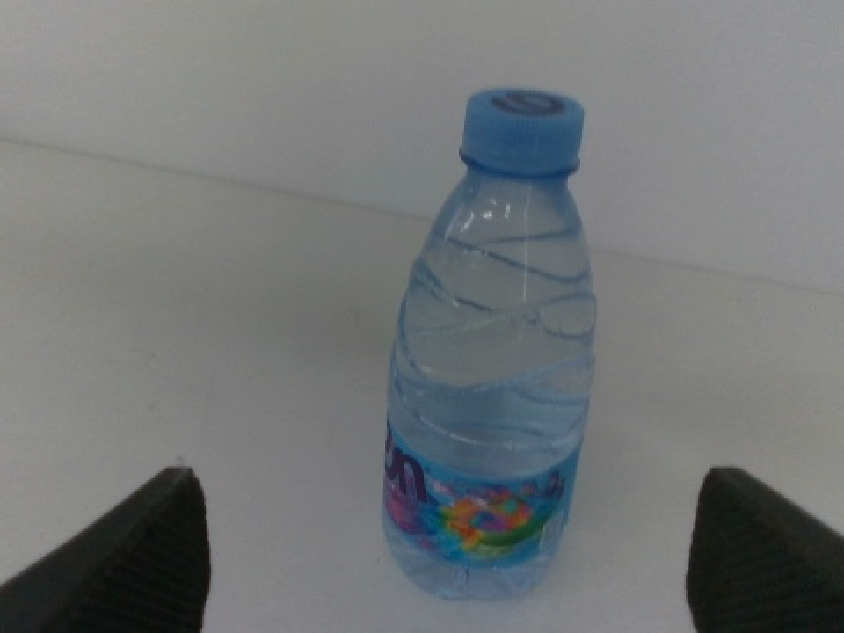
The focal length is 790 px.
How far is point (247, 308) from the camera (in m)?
0.43
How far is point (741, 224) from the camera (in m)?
0.48
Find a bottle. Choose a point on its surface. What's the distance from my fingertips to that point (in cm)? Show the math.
Where the fingertips would meet: pixel (445, 535), depth ≈ 11.9 cm
Bottle: pixel (491, 363), depth ≈ 21.5 cm
Forward = object depth - fingertip depth = 21.5 - 11.9 = 9.6 cm
Right of the fingertips ≈ 1.8 cm
Down from the fingertips ≈ -2.1 cm
Total distance = sqrt(forward^2 + right^2 + down^2) = sqrt(9.6^2 + 1.8^2 + (-2.1)^2) = 10.0 cm
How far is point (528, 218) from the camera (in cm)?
20.7
